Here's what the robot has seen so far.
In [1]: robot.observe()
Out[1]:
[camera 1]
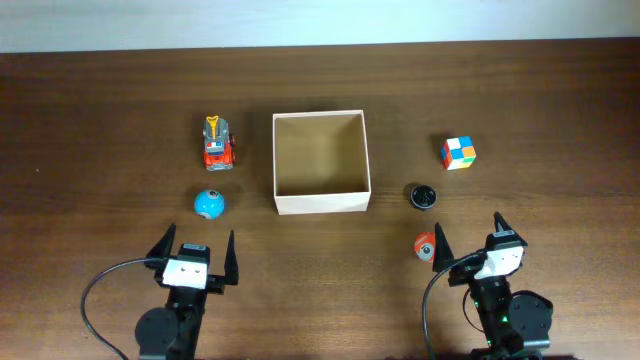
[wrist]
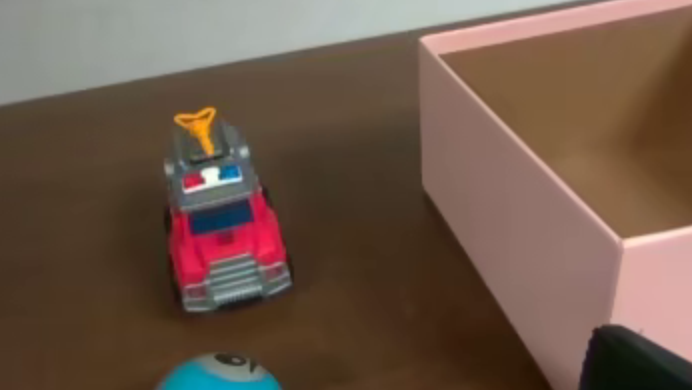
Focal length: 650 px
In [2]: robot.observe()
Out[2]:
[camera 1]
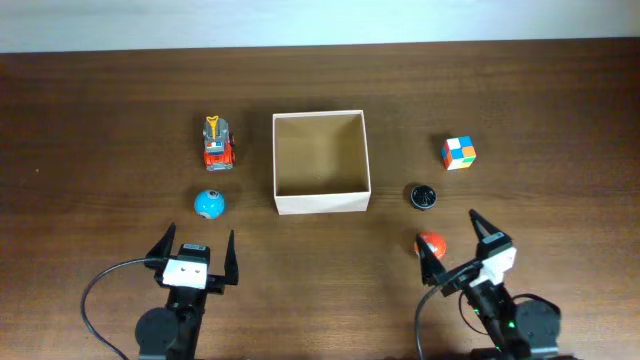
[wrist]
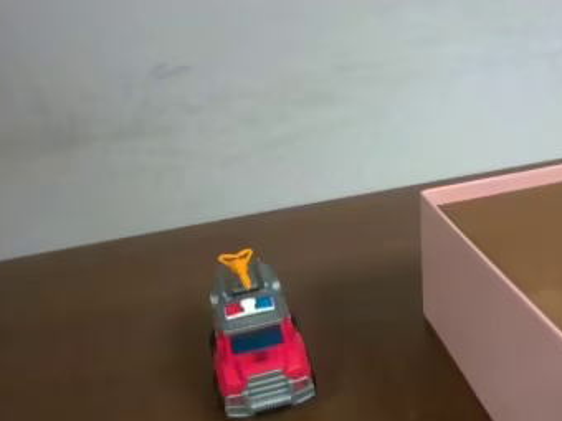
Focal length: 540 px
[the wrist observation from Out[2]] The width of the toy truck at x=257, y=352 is 2.0 in.
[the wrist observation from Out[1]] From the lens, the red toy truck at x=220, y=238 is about 13.1 in away.
